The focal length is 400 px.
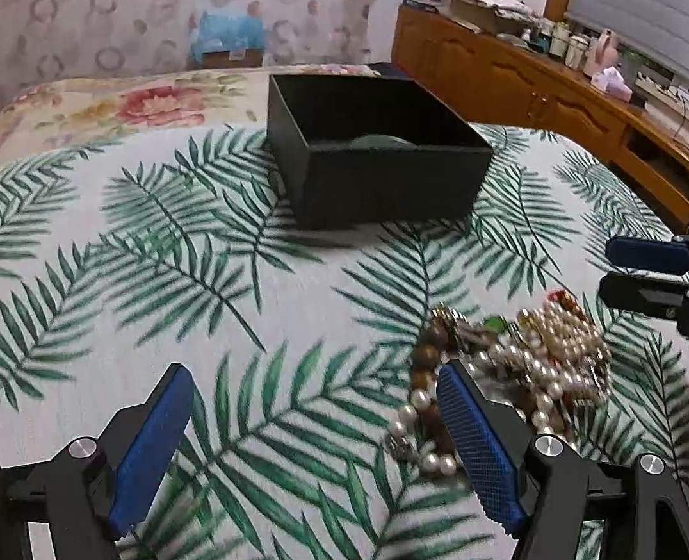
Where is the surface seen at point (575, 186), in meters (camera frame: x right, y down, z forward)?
(0.240, -0.093, 0.349)

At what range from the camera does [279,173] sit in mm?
274

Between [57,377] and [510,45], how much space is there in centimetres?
182.9

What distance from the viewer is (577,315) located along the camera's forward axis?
8.32 inches

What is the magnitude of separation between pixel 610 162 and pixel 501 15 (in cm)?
79.9

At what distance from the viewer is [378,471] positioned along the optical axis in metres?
0.145

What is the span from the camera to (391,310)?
8.03 inches

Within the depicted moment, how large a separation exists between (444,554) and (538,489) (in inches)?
3.35

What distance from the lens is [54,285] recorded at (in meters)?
0.175

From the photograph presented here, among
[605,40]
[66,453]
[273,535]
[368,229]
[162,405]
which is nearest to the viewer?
[66,453]

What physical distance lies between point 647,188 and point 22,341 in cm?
146.2

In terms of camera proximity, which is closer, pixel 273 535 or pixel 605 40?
pixel 273 535

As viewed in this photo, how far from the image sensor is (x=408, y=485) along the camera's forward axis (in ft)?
0.467

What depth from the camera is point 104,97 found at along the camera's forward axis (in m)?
0.959

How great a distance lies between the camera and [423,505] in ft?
0.448

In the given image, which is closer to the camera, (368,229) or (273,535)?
(273,535)

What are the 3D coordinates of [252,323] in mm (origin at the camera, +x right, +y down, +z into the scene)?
(-44, 21, 185)

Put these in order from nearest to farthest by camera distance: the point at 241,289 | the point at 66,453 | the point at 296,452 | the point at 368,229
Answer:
1. the point at 66,453
2. the point at 296,452
3. the point at 241,289
4. the point at 368,229

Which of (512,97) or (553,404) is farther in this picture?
(512,97)

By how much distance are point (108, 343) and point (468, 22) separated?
1979 millimetres

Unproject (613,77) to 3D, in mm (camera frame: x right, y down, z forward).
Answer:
(1017, -726, 1066)

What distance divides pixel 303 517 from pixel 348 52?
2.269 metres

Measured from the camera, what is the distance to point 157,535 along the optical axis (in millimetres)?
110
